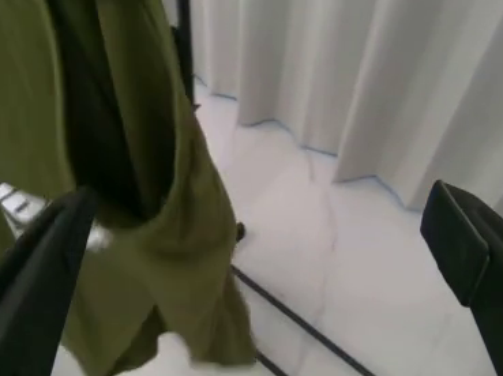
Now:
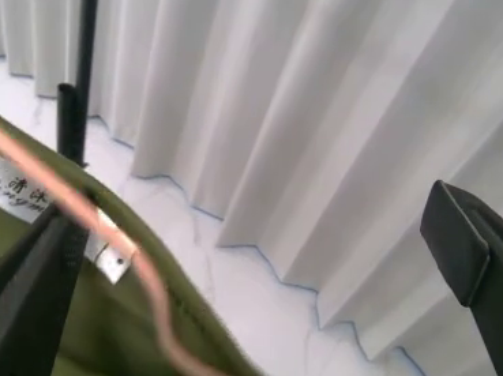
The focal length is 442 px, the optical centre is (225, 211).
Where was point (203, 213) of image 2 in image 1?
[315, 151]
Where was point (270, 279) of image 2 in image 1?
[393, 207]
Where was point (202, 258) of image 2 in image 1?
[319, 195]
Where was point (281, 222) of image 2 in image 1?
[399, 147]
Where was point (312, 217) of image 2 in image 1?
[434, 134]
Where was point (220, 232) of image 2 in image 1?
[335, 167]
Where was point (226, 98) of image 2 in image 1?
[324, 25]
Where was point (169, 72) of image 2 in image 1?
[261, 12]
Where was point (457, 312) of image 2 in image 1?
out of view
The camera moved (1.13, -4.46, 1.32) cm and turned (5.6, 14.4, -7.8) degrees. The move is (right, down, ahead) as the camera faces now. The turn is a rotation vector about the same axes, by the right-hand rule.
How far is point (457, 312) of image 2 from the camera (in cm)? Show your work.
Match in image 1: out of view, so can't triangulate
Estimated depth ≈ 112.2 cm
